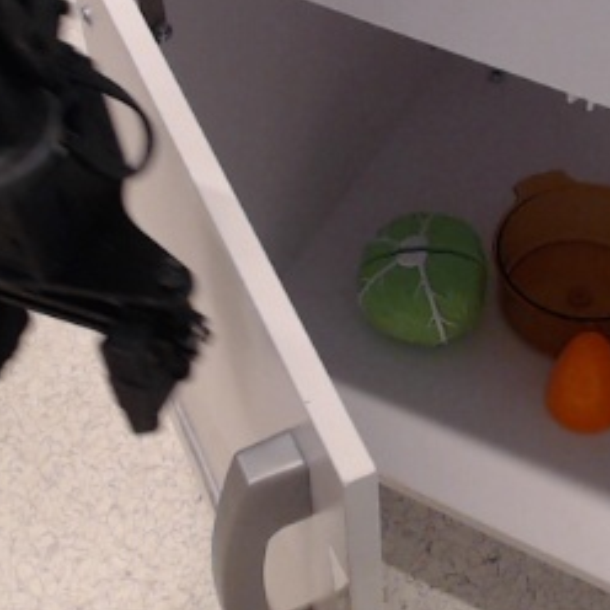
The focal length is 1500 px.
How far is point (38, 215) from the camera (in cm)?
39.8
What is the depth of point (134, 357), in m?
0.415
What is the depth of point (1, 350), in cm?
47.6
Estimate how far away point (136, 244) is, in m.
0.418
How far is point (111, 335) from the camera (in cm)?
41.6
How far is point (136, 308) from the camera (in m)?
0.416
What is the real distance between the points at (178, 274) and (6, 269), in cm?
4.9
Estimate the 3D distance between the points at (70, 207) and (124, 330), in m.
0.037
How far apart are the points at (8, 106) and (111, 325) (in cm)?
8.1
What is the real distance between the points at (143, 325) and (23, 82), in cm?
7.9
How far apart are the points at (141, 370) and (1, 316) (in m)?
0.073
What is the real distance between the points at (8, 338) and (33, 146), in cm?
11.5
